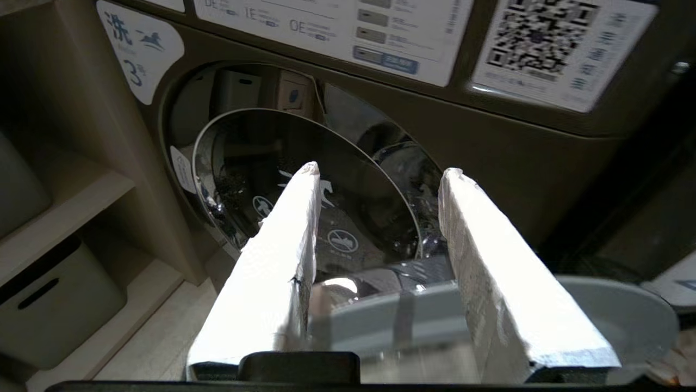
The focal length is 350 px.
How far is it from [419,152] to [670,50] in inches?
8.30

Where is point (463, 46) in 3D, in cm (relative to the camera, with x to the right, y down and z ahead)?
(9.4, -12.6, 29.1)

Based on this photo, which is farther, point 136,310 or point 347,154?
point 136,310

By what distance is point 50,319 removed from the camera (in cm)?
80.7

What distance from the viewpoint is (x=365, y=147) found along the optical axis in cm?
41.3

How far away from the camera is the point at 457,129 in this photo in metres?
0.348

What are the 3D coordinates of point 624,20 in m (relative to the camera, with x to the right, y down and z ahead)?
(0.186, -0.120, 0.236)

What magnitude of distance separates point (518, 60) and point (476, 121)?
0.066 m

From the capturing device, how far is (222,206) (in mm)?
654

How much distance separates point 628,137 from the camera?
0.301 m

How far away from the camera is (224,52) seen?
0.418 meters

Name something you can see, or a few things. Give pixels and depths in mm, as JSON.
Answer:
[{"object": "chrome-rimmed door", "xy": [362, 200], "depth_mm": 478}]

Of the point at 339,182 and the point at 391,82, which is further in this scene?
the point at 339,182

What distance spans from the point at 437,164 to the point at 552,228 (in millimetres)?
159

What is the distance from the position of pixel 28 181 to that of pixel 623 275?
1034 millimetres

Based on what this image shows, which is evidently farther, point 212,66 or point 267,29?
point 212,66

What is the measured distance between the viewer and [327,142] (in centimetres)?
43.4

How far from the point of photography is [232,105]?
46.9cm
